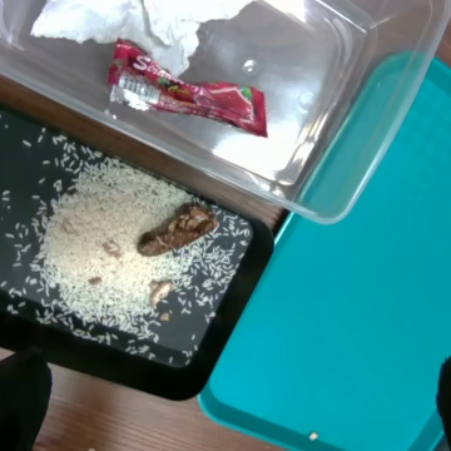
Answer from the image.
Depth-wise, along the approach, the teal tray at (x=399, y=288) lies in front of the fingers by 290 mm.
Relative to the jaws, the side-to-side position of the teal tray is 164 mm right.
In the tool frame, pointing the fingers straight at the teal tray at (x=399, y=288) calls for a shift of 164 mm right and 178 mm down.
